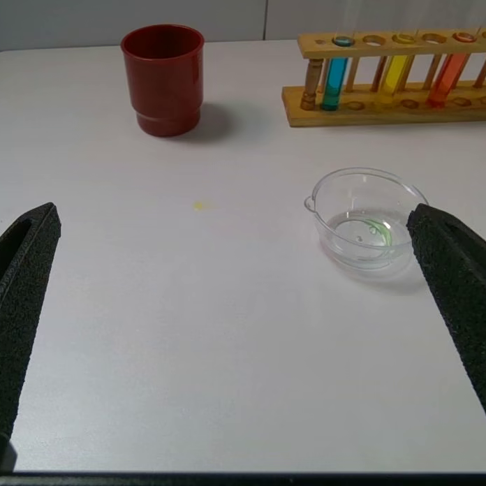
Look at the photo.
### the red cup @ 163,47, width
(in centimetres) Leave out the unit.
7

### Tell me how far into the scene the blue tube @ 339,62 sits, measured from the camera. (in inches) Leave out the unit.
17

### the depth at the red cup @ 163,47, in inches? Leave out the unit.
19

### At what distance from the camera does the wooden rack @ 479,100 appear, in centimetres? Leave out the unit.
49

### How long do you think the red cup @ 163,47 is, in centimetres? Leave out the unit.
12

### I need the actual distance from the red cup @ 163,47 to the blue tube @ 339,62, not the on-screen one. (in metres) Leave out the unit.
0.18

